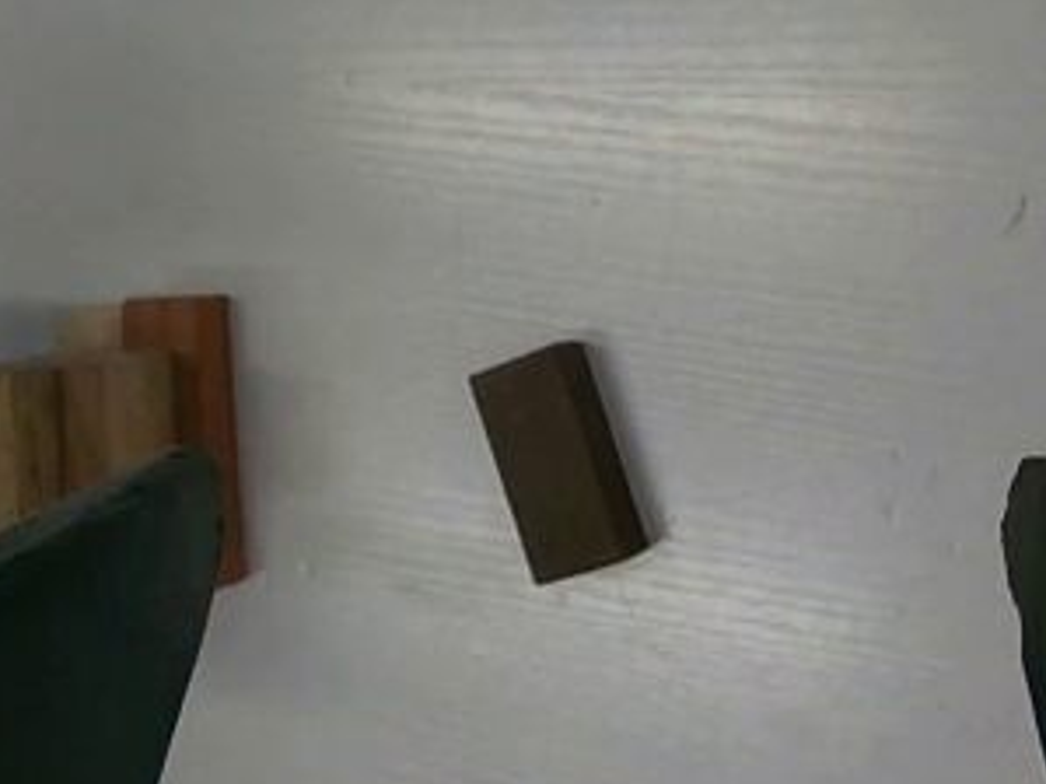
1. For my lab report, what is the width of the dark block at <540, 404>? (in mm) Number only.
33
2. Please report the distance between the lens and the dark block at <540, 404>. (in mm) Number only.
366
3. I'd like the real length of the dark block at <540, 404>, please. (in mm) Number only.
58
